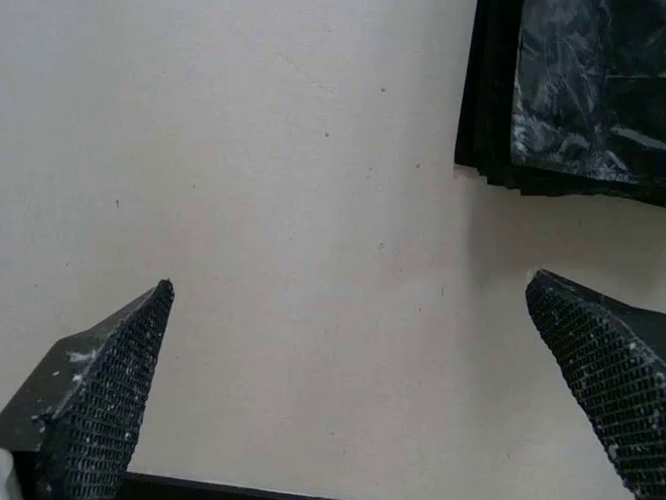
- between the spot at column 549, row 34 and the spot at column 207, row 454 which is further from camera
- The spot at column 207, row 454
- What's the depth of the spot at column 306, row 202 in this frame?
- 51.3 cm
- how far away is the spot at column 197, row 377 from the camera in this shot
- 55.4 cm
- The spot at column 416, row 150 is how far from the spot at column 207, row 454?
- 39.2 cm
